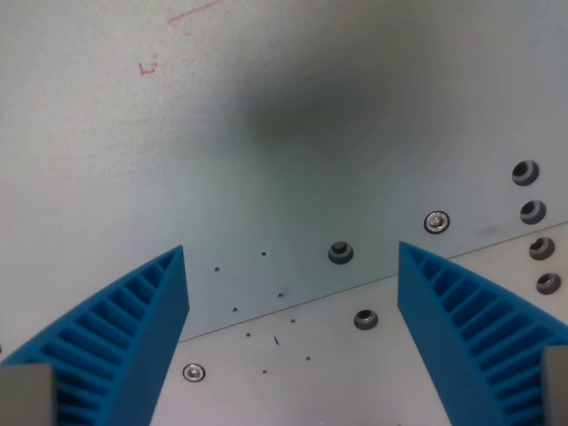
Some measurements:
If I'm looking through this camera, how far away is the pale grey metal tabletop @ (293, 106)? approximately 34.7cm
